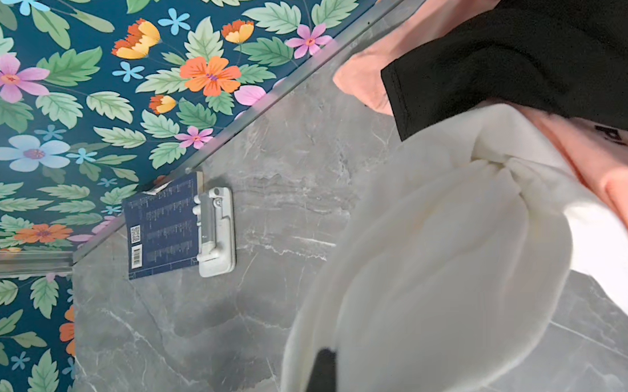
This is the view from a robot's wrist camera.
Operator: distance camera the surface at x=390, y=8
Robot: 446 mm
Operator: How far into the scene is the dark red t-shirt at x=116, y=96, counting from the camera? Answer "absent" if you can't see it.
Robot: absent
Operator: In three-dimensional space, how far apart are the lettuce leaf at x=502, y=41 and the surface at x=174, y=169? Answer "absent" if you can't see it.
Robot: absent
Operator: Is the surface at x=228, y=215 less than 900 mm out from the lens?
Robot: yes
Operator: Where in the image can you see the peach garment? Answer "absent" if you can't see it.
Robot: x=624, y=203
